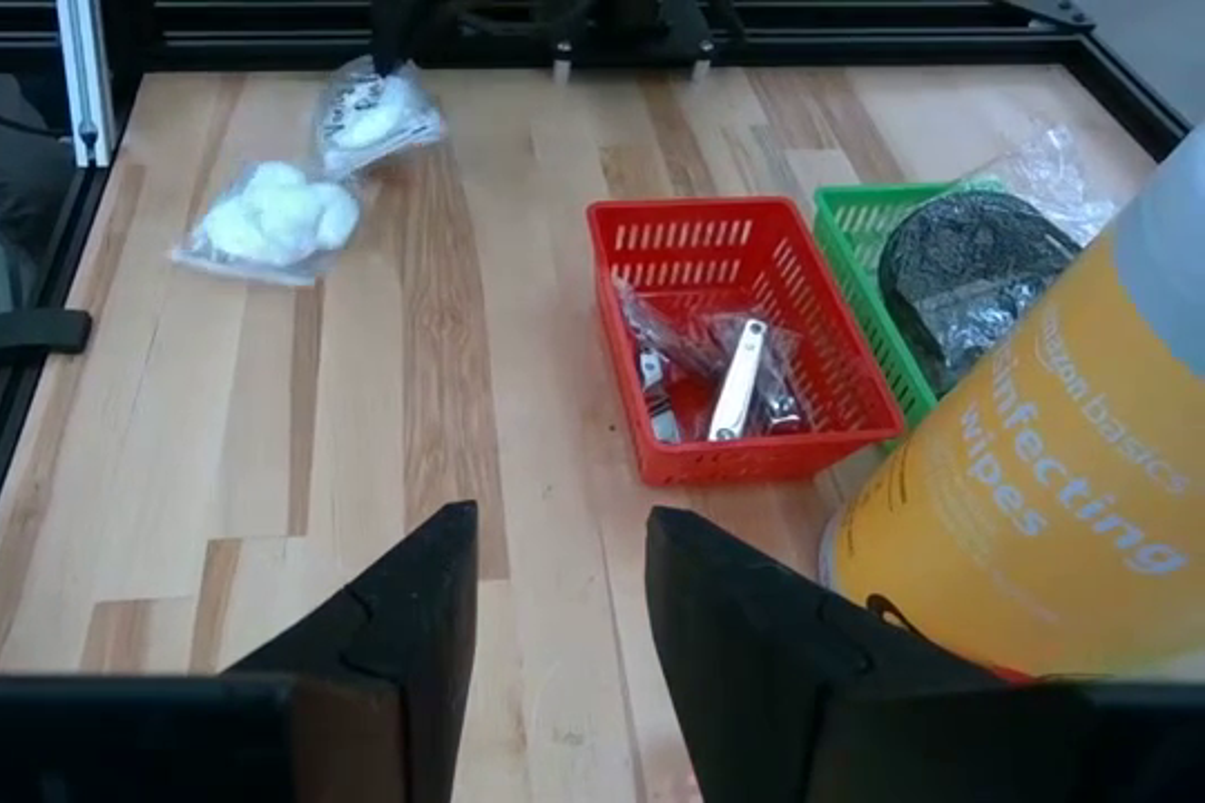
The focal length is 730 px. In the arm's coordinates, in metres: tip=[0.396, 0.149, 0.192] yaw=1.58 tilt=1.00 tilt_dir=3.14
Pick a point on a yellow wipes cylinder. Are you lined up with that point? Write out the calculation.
Yellow wipes cylinder: pixel (1016, 538)
Going straight down, the gripper lands at: (509, 775)
Error right in the picture: about 0.145 m
Error up in the picture: about 0.045 m
Picture right, in the arm's axes = (cos(yaw), sin(yaw)) = (cos(1.58), sin(1.58)) = (-0.009, 1.000)
Picture up, in the arm's axes = (-sin(yaw), cos(yaw)) = (-1.000, -0.009)
Move = error right * picture right + error up * picture up = 0.145 * (-0.009, 1.000) + 0.045 * (-1.000, -0.009) = (-0.046, 0.145) m
Goal = tip + move = (0.396, 0.149) + (-0.046, 0.145) = (0.350, 0.294) m
Distance to move = sqrt((-0.046)^2 + 0.145^2) = 0.152 m
Lined up (within 0.02 m)? 0.152 >= 0.02, so no
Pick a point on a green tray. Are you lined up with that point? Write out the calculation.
Green tray: pixel (862, 213)
Going straight down, the gripper lands at: (509, 775)
Error right in the picture: about 0.197 m
Error up in the picture: about 0.273 m
Picture right, in the arm's axes = (cos(yaw), sin(yaw)) = (cos(1.58), sin(1.58)) = (-0.009, 1.000)
Picture up, in the arm's axes = (-sin(yaw), cos(yaw)) = (-1.000, -0.009)
Move = error right * picture right + error up * picture up = 0.197 * (-0.009, 1.000) + 0.273 * (-1.000, -0.009) = (-0.275, 0.195) m
Goal = tip + move = (0.396, 0.149) + (-0.275, 0.195) = (0.121, 0.344) m
Distance to move = sqrt((-0.275)^2 + 0.195^2) = 0.337 m
Lined up (within 0.02 m)? 0.337 >= 0.02, so no
